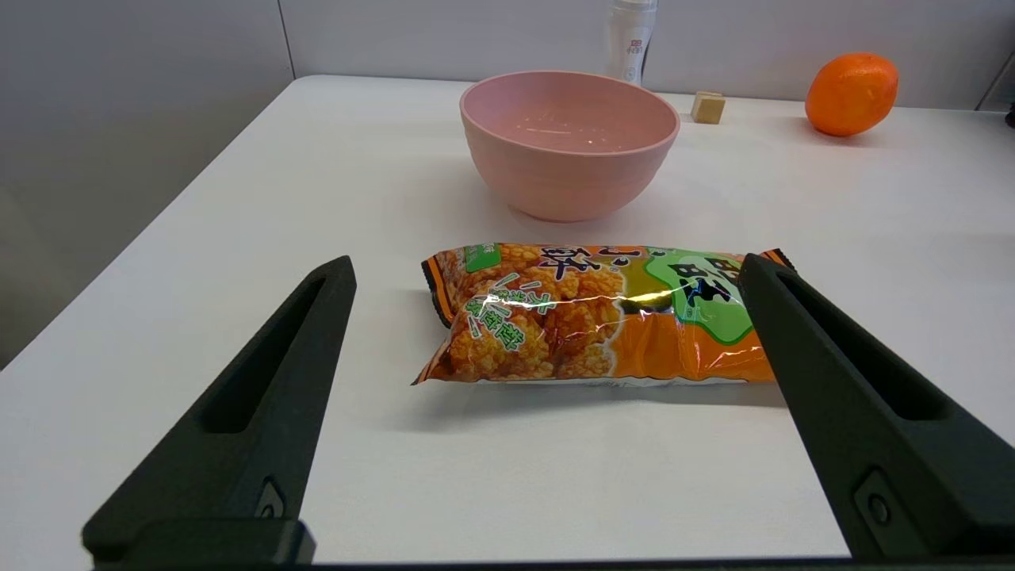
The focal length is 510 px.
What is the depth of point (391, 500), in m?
0.21
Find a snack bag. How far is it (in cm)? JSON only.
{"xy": [603, 312], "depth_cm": 23.5}
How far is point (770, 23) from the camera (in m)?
0.55
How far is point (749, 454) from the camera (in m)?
0.23
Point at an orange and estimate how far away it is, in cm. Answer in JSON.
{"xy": [852, 92], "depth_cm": 48.0}
